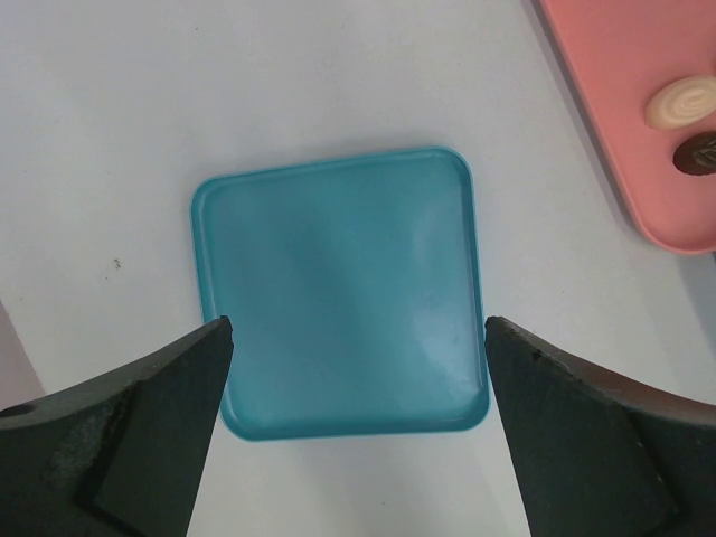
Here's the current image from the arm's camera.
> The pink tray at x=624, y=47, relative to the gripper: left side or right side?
Right
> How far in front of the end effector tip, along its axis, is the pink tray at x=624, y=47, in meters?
Approximately 0.179m
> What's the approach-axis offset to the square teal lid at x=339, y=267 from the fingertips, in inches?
Approximately 4.2in
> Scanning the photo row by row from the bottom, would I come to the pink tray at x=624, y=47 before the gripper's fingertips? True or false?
False
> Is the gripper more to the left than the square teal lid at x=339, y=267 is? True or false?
False
